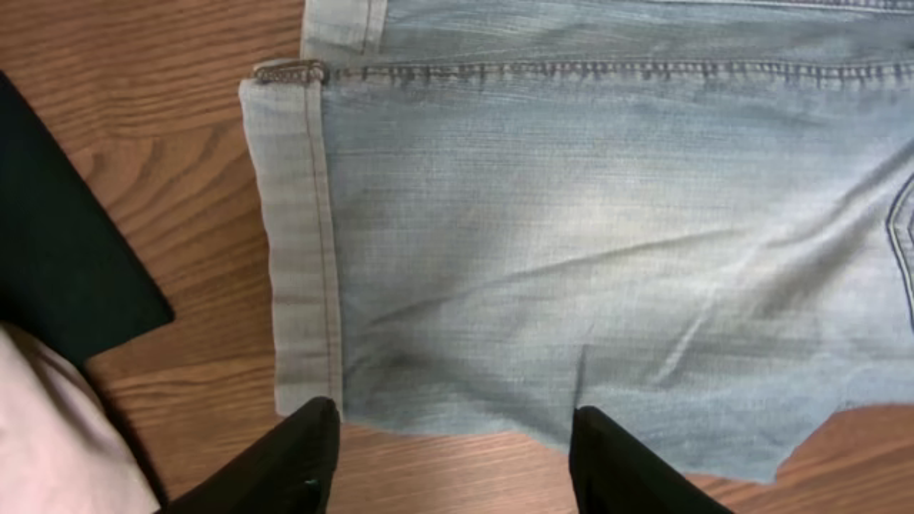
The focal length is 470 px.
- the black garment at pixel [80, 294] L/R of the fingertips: left
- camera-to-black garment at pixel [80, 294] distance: 239 millimetres
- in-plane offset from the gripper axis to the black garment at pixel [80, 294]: 196 millimetres to the left and 50 millimetres down
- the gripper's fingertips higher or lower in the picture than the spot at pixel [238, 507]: higher
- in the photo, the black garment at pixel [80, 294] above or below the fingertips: above
